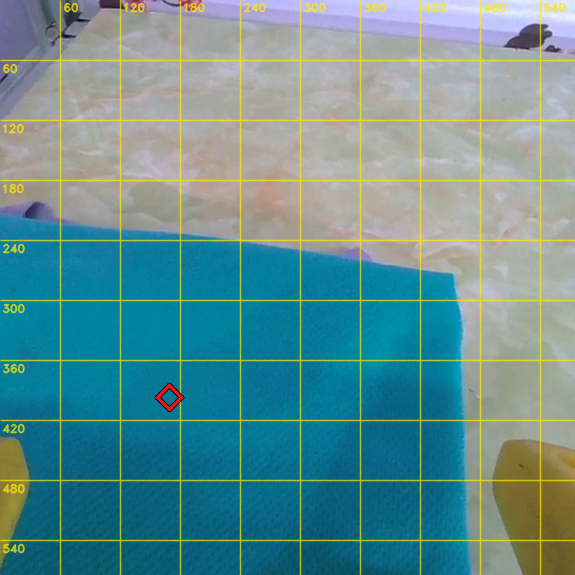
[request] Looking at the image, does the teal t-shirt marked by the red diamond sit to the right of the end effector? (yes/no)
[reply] no
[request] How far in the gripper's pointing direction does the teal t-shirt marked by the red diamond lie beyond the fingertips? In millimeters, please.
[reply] 27 millimeters
